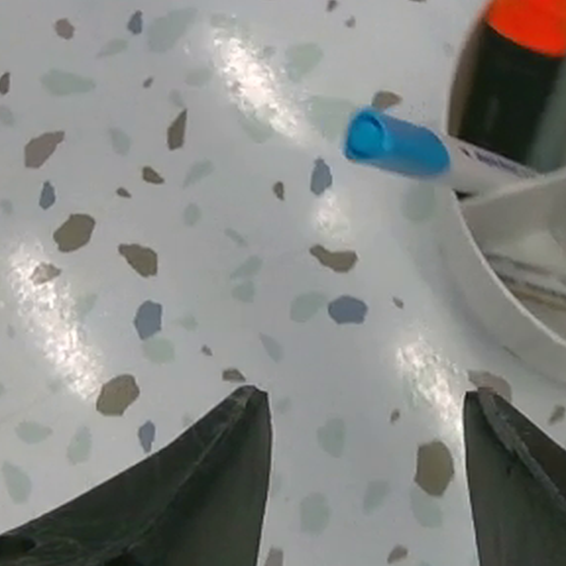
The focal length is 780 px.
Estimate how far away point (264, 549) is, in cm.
30.0
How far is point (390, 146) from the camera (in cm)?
16.6
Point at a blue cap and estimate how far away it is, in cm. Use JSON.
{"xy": [384, 142], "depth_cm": 16.4}
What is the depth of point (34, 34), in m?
0.337
